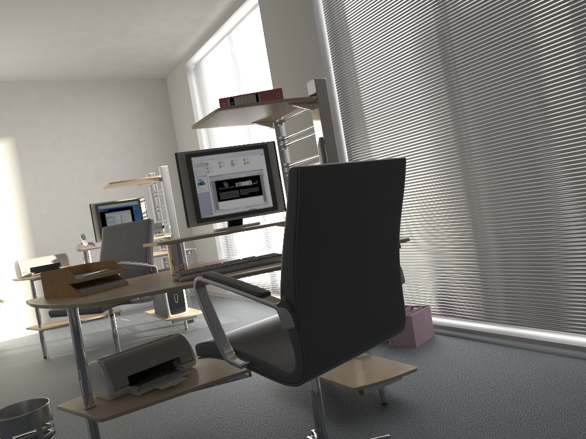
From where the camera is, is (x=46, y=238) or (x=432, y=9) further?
(x=46, y=238)

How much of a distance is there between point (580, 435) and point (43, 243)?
589cm

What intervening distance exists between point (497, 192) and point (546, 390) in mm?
1091

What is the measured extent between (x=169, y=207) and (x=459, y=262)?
292 cm

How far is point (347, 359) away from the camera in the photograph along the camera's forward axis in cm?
150

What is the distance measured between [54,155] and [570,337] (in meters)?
5.80

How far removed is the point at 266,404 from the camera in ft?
8.29

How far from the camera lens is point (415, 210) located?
3.36 m

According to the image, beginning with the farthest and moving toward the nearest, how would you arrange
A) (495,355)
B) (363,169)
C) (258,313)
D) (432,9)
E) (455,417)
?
(258,313)
(432,9)
(495,355)
(455,417)
(363,169)

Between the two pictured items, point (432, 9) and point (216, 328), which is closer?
point (216, 328)

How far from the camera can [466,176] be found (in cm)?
297

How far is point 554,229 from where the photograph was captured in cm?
255

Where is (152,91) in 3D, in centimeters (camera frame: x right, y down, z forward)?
(-190, -173, 685)

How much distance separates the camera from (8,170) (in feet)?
19.5

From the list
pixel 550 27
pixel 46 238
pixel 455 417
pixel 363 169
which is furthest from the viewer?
pixel 46 238

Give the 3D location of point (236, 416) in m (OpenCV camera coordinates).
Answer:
(-0.27, 0.95, 2.43)

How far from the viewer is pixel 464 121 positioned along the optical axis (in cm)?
292

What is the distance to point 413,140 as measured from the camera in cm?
329

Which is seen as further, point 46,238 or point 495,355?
point 46,238

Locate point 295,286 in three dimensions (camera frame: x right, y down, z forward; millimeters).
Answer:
(5, 178, 1352)

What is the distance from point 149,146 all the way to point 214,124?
4.34 metres

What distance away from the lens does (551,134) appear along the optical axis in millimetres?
2489

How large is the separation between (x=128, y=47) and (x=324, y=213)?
4984mm
